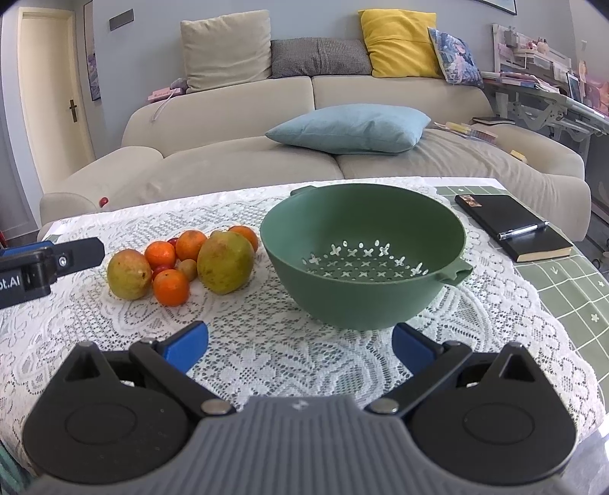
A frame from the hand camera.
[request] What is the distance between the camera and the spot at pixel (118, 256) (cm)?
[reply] It's about 29.4 centimetres away.
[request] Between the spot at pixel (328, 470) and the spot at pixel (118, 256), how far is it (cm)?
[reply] Around 34.3 centimetres.
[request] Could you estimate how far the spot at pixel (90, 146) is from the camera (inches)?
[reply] The spot at pixel (90, 146) sits about 87.5 inches away.
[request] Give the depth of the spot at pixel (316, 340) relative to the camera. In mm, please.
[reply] Approximately 253 millimetres.
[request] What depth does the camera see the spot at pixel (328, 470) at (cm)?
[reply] Somewhere near 3.8 centimetres.
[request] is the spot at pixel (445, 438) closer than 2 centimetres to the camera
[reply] no
